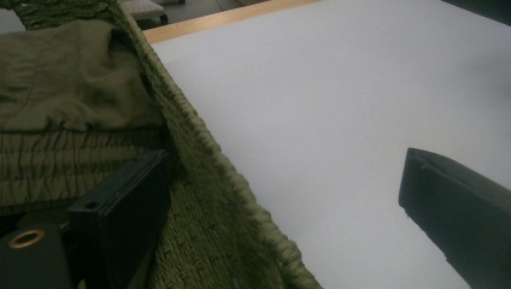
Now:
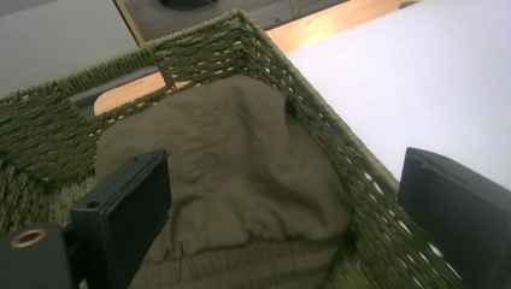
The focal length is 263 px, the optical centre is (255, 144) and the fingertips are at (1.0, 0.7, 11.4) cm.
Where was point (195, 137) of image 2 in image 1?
[30, 59]
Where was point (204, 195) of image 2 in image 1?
[23, 101]
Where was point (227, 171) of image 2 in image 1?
[58, 90]
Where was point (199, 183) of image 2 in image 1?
[21, 93]
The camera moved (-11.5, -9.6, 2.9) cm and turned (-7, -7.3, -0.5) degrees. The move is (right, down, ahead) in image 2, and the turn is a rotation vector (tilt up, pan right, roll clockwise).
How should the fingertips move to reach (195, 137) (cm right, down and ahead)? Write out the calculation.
Same point in image 1: (30, 59)
Lens distortion: small
With the camera's turn undone = (30, 59) rotated by (7, 7.3, 0.5) degrees = (75, 30)
Shift in x = 75 - 195 = -120 px
Pixels from centre = 75 - 255 = -180 px
Depth = (focal length * move right - pixels from centre * move ahead) / shift = (263 * (-11.5) - (-180) * 2.9) / (-120) = (-3024.5 - (-522)) / (-120) = -2502.5 / (-120) = 20.9 cm
Right of the camera = (x - centre x) * depth / focal length = (195 - 255) * 20.9 / 263 = -4.8 cm
Down from the camera = (y - centre y) * depth / focal length = (137 - 144) * 20.9 / 263 = -0.6 cm
Offset = (right, down, depth) - fingertips = (-4.8, -0.6, 20.9) - (1.0, 0.7, 11.4) = (-5.8, -1.3, 9.5) cm
Would the fingertips close on that exact spot? no
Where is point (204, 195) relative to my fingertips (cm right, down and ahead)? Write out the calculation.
Same point in image 1: (23, 101)
Lens distortion: small
With the camera's turn undone = (23, 101) rotated by (7, 7.3, 0.5) degrees = (72, 71)
Shift in x = 72 - 204 = -132 px
Pixels from centre = 72 - 255 = -183 px
Depth = (focal length * move right - pixels from centre * move ahead) / shift = (263 * (-11.5) - (-183) * 2.9) / (-132) = (-3024.5 - (-530.7)) / (-132) = -2493.8 / (-132) = 18.9 cm
Right of the camera = (x - centre x) * depth / focal length = (204 - 255) * 18.9 / 263 = -3.7 cm
Down from the camera = (y - centre y) * depth / focal length = (195 - 144) * 18.9 / 263 = 3.7 cm
Offset = (right, down, depth) - fingertips = (-3.7, 3.7, 18.9) - (1.0, 0.7, 11.4) = (-4.7, 3.0, 7.5) cm
Would the fingertips close on that exact spot? no
